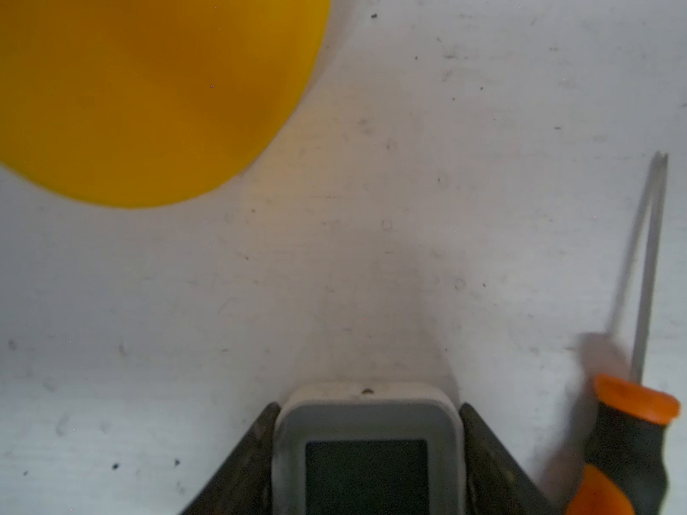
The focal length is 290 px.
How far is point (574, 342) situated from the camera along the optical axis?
92 mm

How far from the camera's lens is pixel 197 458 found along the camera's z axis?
0.101 m

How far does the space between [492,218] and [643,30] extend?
0.085 m

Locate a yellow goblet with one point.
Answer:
(113, 89)

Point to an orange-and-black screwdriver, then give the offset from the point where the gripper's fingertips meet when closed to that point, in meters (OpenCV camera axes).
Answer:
(626, 445), offset (0.075, 0.003, -0.016)

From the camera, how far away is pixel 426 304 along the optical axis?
0.318ft

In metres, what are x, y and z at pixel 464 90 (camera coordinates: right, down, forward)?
(0.043, -0.055, 0.098)

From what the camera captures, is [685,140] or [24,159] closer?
[24,159]

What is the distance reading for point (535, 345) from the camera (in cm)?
9.3

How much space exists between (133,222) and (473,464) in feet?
0.410

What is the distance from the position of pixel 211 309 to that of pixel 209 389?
0.080ft

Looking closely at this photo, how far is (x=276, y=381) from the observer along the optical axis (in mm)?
100

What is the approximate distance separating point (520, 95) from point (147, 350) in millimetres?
152

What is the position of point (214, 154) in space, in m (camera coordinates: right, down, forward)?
(-0.040, -0.031, 0.096)

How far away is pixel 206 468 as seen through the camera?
10.0 cm

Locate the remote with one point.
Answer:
(367,419)

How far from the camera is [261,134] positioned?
0.101 meters

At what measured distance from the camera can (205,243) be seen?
0.104 meters

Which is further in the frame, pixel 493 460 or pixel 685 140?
pixel 685 140
